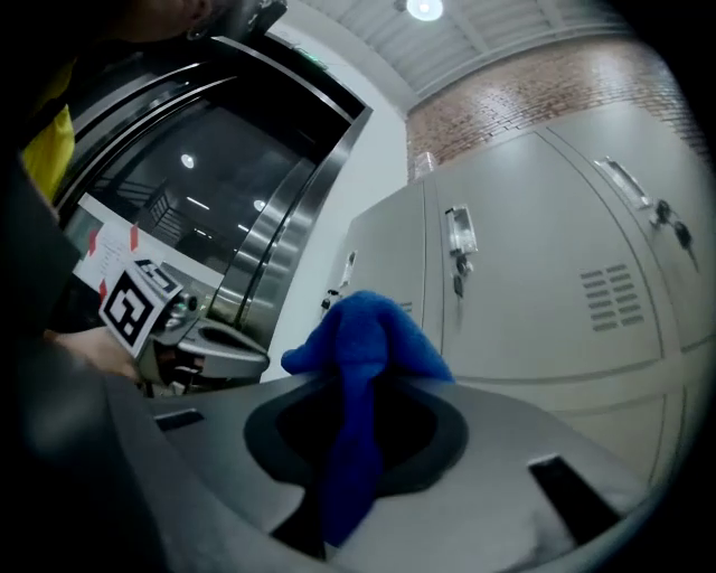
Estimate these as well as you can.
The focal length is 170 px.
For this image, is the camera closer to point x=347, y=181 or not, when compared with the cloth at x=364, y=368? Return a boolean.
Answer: false
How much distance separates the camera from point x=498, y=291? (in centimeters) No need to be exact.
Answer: 17 cm
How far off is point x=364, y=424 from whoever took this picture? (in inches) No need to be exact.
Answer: 3 in
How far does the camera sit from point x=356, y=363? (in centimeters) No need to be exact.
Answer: 9 cm
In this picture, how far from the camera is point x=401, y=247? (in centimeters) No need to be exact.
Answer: 34 cm
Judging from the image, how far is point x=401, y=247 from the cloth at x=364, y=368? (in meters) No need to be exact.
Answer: 0.29 m
